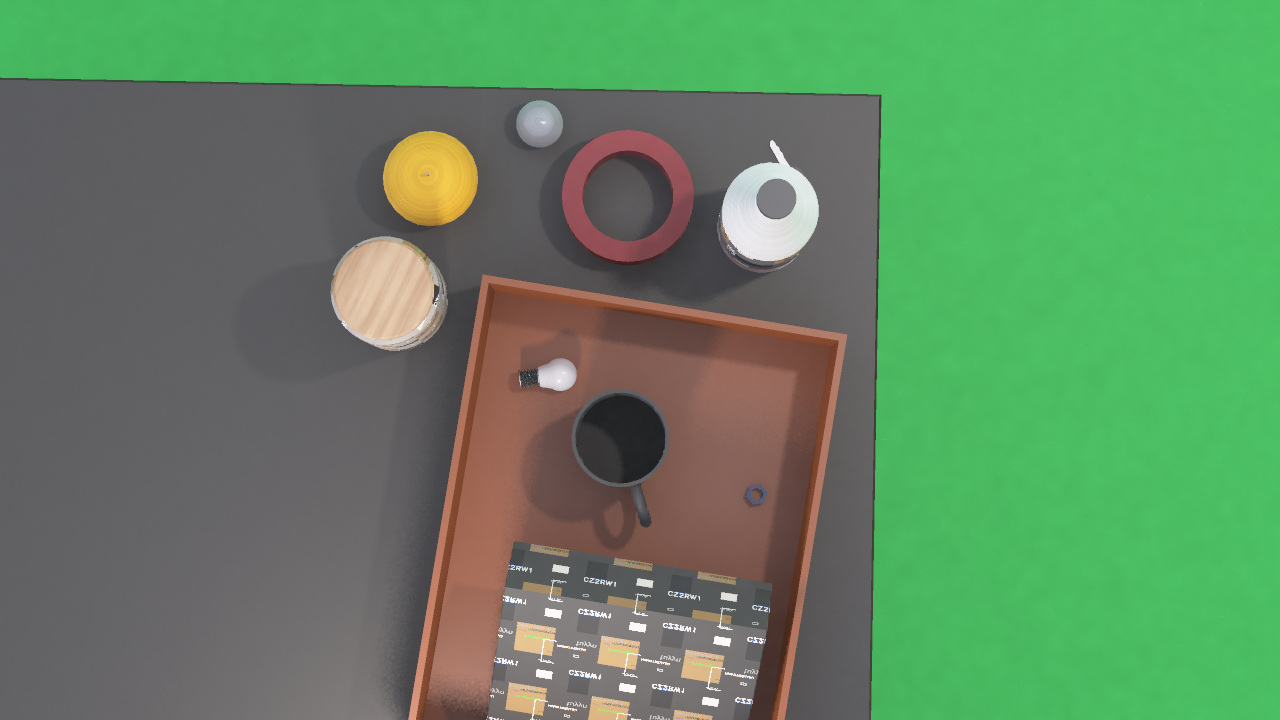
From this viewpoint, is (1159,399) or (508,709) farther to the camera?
(1159,399)

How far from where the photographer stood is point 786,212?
252.0 centimetres

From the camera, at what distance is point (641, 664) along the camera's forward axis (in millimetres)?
2692

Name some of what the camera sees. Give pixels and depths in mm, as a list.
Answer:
- ball (539, 124): 2785 mm
- jar (389, 293): 2666 mm

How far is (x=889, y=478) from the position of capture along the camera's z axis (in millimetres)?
3450

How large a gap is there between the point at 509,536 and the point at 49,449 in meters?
0.40

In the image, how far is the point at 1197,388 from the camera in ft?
11.33

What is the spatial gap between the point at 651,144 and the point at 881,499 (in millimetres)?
785

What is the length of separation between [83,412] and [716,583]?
0.56 m

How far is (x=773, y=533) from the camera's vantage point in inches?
110.61

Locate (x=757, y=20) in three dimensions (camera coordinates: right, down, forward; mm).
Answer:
(123, -354, 3467)

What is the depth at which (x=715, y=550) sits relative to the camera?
2.81m

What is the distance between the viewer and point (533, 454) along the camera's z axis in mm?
2812

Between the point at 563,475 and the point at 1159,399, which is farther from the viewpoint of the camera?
the point at 1159,399

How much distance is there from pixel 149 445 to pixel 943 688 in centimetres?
99.9

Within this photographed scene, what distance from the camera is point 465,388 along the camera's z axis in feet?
8.85

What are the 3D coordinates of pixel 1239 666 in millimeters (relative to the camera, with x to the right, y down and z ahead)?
(621, 317, 3443)

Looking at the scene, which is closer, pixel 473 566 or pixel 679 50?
pixel 473 566
